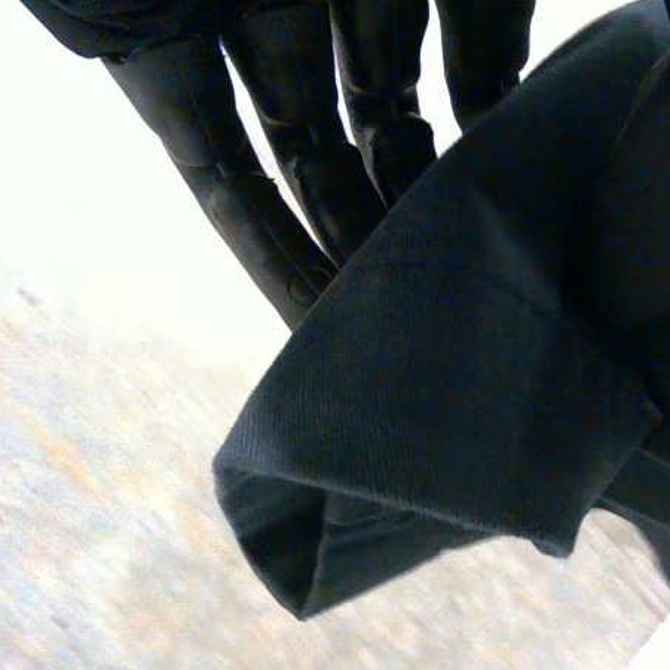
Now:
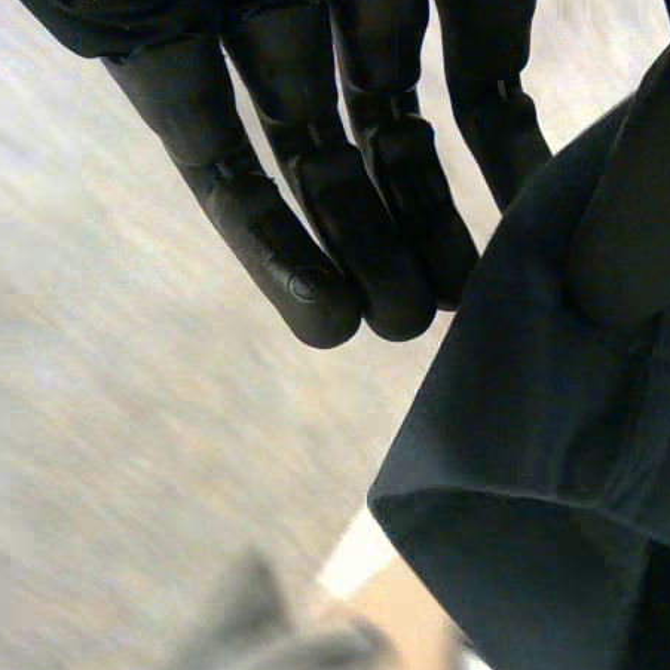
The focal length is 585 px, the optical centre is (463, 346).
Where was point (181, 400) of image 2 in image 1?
[380, 639]
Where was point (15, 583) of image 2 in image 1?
out of view
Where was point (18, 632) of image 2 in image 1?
out of view
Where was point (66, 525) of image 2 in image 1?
out of view
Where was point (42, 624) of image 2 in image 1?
out of view
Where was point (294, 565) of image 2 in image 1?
out of view
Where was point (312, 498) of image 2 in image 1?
out of view
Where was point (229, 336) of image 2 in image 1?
[434, 581]
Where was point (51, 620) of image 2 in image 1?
out of view
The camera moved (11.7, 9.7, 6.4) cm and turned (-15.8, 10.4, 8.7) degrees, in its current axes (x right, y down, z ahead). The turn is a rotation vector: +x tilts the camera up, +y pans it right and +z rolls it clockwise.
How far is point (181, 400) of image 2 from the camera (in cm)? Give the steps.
Same point in image 1: (380, 639)
Lens distortion: small
With the camera's turn undone = (380, 639) rotated by (15.8, -10.4, -8.7) degrees = (312, 480)
Parallax in x = 312 - 181 = 131 px
Pixels from centre = 312 - 463 = -151 px
Depth = (focal length × move right - pixels from centre × move ahead) / parallax = (585 × 11.7 - (-151) × 6.4) / 131 = (6844.5 - (-966.4)) / 131 = 7810.9 / 131 = 59.6 cm
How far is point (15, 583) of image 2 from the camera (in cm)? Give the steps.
Same point in image 1: out of view, so can't triangulate
Estimated depth ≈ 54.4 cm
